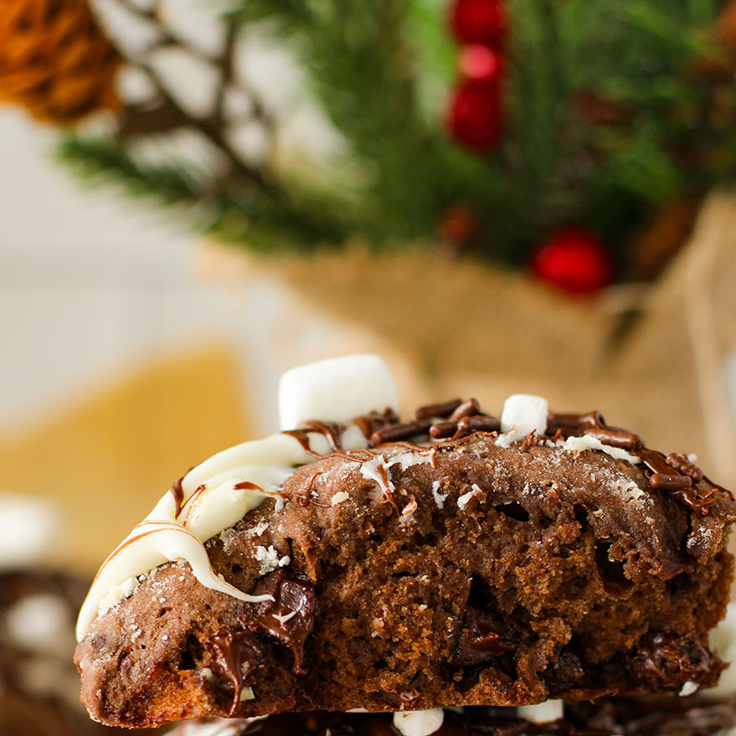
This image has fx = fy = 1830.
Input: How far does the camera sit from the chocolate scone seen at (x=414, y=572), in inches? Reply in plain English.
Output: The chocolate scone seen at (x=414, y=572) is at a depth of 10.8 in.
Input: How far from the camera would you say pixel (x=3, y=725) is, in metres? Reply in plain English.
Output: Pixel (x=3, y=725) appears at a camera distance of 0.420 m.
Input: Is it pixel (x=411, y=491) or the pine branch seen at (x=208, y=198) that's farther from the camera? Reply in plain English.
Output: Between pixel (x=411, y=491) and the pine branch seen at (x=208, y=198), the more distant from the lens is the pine branch seen at (x=208, y=198).
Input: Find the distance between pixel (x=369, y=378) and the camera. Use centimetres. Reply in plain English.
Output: Seen from the camera, pixel (x=369, y=378) lies at a depth of 29.8 cm.
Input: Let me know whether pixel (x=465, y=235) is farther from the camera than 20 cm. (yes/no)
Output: yes
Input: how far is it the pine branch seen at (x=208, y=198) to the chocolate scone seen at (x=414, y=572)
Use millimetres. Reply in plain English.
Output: The real-world distance between the pine branch seen at (x=208, y=198) and the chocolate scone seen at (x=414, y=572) is approximately 147 mm.
